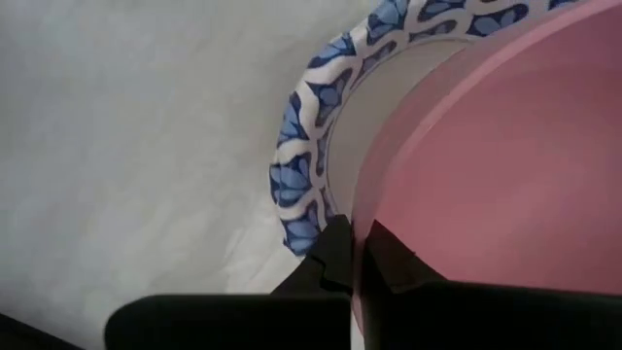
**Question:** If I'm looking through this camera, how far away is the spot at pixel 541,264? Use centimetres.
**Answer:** 14.0cm

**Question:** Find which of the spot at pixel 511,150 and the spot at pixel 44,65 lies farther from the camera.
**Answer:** the spot at pixel 44,65

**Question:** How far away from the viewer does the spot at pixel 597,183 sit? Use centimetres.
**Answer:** 13.3cm

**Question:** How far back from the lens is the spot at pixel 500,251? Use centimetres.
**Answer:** 13.9cm

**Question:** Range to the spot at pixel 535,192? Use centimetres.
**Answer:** 13.5cm

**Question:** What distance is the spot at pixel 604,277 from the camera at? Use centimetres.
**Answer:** 13.8cm

